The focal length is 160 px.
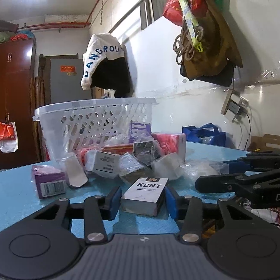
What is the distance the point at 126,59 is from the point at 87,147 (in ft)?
4.936

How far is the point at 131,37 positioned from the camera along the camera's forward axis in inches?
54.59

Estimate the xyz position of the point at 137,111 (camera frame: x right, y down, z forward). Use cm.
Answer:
(-0.5, -6.5, 35.5)

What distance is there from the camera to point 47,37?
2.312 metres

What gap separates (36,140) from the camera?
2.165 metres

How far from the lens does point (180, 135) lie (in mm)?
267

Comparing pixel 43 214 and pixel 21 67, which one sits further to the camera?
pixel 21 67

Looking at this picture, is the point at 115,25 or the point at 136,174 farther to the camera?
the point at 115,25

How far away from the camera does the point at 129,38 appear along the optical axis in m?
1.435

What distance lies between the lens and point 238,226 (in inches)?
2.24

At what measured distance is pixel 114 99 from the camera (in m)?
0.308

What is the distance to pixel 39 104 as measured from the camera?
2301 millimetres

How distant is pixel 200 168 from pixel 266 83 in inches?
25.94

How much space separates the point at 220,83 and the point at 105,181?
65.7 cm

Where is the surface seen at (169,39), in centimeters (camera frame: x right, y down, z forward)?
(20.9, -72.7, 97.5)

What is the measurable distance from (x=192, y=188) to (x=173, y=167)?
0.114 feet

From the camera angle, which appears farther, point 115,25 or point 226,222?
point 115,25

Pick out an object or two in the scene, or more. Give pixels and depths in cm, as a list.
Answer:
- blue table (9, 193): 18.8 cm
- white basket (97, 120): 30.4 cm
- KENT pack (144, 194): 13.9 cm
- purple box (49, 180): 17.8 cm
